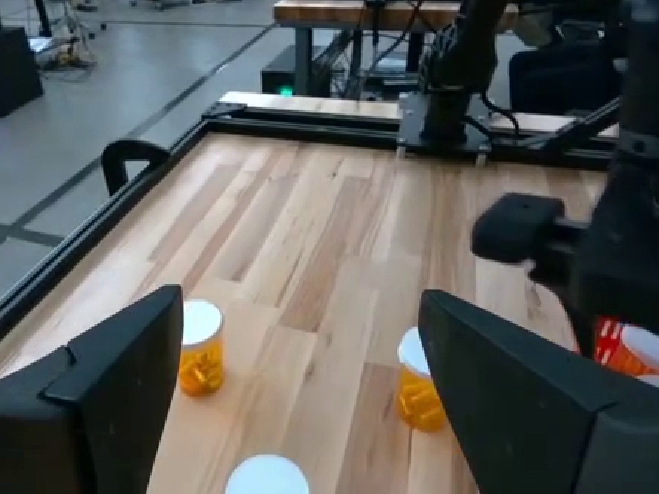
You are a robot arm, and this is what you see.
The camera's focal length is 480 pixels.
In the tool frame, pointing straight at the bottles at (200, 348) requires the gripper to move down.
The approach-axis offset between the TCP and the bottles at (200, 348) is 0.20 m.
